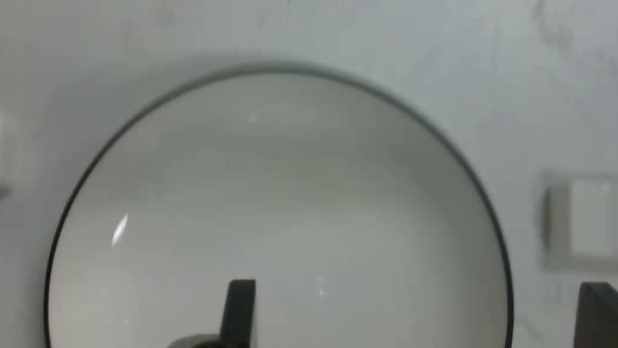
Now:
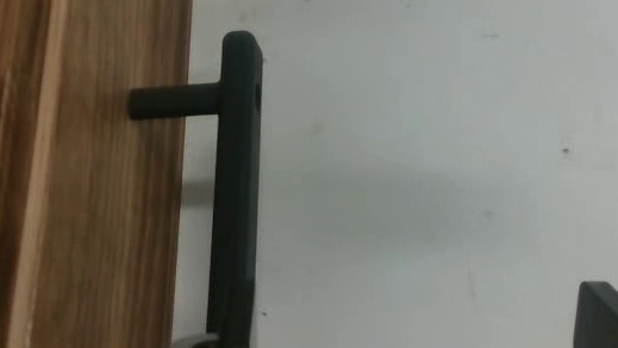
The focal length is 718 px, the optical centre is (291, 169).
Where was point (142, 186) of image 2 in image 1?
out of view
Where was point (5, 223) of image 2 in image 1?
out of view
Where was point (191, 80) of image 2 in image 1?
out of view
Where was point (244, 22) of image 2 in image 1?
out of view
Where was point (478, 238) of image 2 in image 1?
out of view
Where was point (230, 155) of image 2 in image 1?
out of view
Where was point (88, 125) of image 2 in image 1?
out of view
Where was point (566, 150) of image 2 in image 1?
out of view
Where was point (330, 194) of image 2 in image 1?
out of view
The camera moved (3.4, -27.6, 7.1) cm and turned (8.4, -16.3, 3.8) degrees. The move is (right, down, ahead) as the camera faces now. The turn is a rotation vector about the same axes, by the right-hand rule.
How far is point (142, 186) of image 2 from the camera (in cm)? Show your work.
In image 1: out of view, so can't triangulate
Estimated depth ~ 31.4 cm
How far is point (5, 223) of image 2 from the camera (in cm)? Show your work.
In image 1: out of view, so can't triangulate
Estimated depth ~ 22.7 cm
